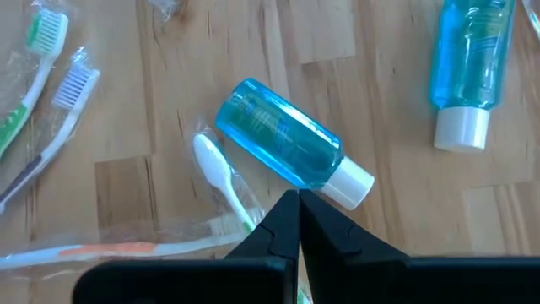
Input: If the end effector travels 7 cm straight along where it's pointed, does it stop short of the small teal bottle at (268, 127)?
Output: no
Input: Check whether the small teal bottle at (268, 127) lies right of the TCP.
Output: no
